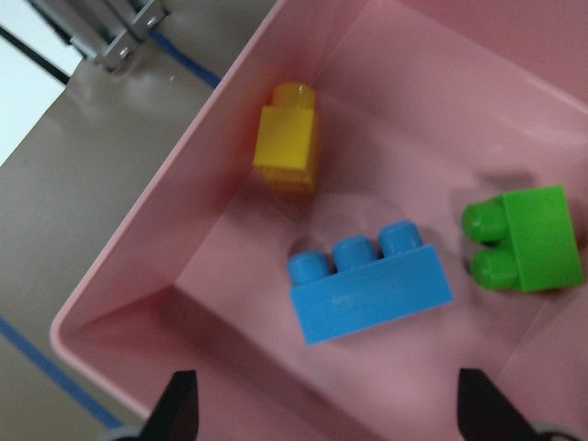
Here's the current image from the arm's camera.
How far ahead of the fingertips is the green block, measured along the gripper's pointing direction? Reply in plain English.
About 11.0 centimeters along the axis.
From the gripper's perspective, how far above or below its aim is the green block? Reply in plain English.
Moving 4.3 centimeters up aligns it.
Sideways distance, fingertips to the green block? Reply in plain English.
12.9 centimeters to the right, approximately.
